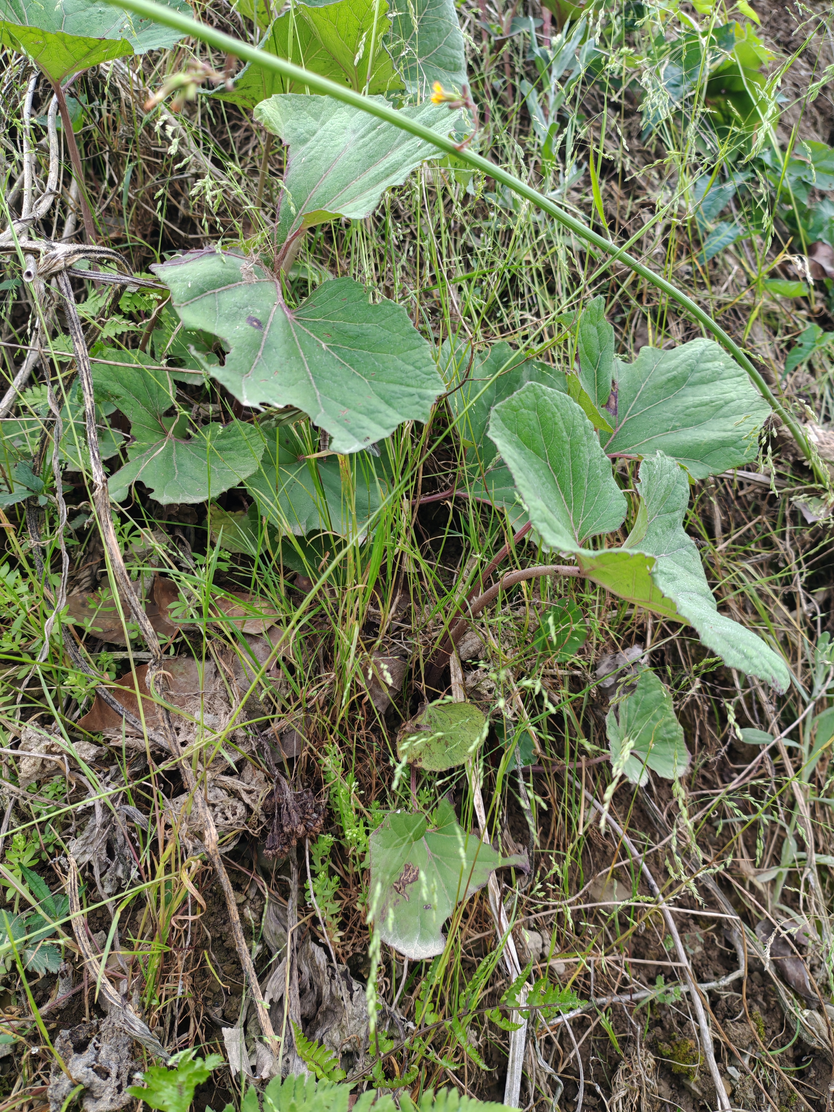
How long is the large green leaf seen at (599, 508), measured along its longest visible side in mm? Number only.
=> 214
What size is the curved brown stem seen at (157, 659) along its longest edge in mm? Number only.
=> 443
